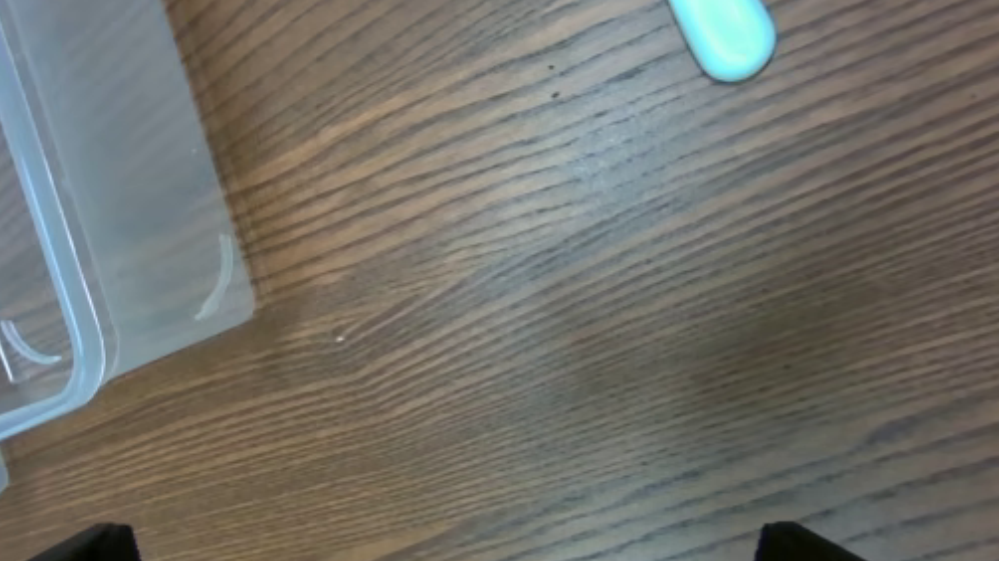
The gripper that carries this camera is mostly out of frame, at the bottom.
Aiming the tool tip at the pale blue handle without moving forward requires 0.08 m right and 0.07 m up.
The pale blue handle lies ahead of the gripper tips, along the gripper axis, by 0.14 m.
